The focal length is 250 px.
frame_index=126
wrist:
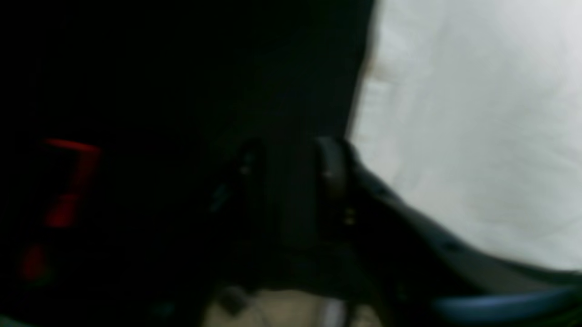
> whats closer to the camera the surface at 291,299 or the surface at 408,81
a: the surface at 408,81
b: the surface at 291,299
b
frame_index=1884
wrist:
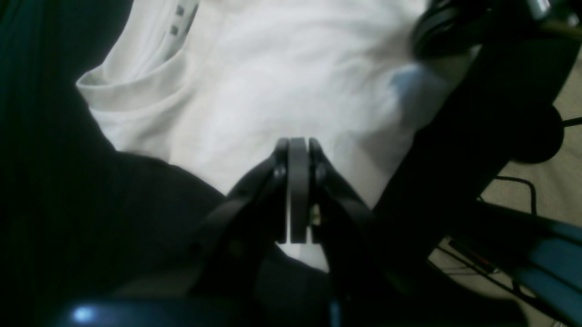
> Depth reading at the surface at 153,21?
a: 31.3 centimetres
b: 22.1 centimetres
b
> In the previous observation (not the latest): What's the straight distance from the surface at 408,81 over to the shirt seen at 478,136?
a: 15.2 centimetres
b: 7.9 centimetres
b
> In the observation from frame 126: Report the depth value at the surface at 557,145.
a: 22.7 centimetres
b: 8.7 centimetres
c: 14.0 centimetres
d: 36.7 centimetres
a
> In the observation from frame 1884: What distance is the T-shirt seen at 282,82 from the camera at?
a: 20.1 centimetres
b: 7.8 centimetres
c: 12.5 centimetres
a
